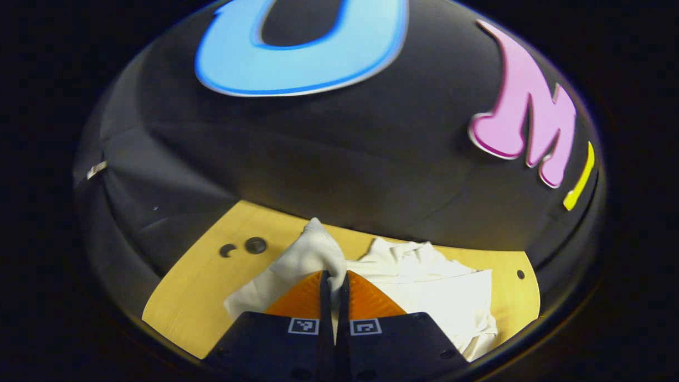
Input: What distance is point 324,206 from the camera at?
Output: 350 millimeters
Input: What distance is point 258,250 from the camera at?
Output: 325 millimeters
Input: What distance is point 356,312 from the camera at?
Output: 76 millimeters
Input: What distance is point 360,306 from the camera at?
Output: 82 millimeters
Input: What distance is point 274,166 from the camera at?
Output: 286 millimeters
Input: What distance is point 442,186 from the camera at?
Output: 242 millimeters
